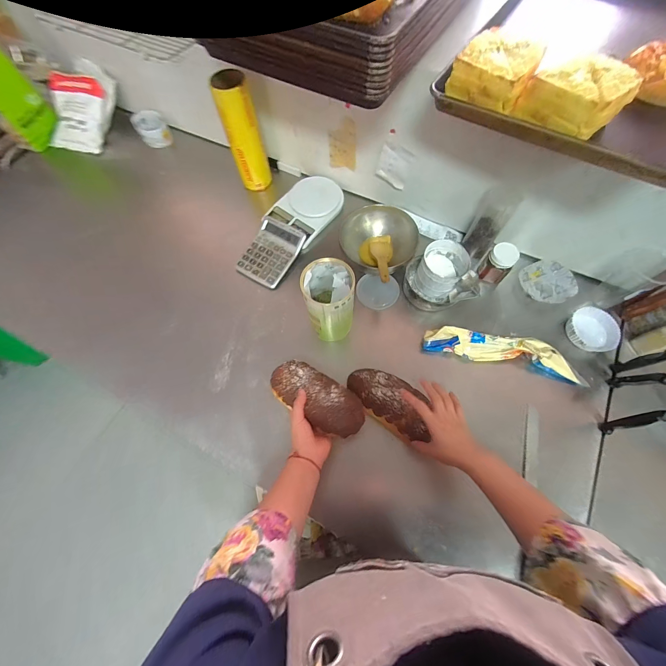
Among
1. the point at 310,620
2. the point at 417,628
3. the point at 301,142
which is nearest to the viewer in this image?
the point at 417,628

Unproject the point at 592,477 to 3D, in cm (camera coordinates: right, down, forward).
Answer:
(51.4, 28.6, 58.7)

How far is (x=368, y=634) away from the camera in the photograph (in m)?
0.20

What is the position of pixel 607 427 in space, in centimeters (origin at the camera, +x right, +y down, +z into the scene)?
(55.9, 19.2, 60.3)

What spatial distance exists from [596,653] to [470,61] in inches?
26.46

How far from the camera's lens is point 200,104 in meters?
1.04

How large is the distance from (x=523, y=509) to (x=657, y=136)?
0.66 meters

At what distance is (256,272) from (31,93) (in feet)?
3.11

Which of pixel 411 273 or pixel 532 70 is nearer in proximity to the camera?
pixel 532 70

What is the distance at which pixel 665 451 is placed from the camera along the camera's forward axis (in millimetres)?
601

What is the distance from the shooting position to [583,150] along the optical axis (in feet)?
1.38

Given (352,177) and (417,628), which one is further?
(352,177)

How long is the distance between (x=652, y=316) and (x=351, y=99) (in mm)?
763

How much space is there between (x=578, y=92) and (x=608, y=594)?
0.60 metres

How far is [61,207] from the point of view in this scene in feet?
3.84

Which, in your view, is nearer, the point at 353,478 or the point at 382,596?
the point at 382,596

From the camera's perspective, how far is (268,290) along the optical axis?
81.9 centimetres

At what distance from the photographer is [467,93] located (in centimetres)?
47.1

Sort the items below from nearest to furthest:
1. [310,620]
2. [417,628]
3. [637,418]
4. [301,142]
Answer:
[417,628], [310,620], [637,418], [301,142]

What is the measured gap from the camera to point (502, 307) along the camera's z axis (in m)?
0.80

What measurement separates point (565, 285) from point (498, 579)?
2.428ft

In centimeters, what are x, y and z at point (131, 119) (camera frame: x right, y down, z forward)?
(-67.6, -71.6, 99.2)

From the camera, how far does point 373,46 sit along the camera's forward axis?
41.5cm
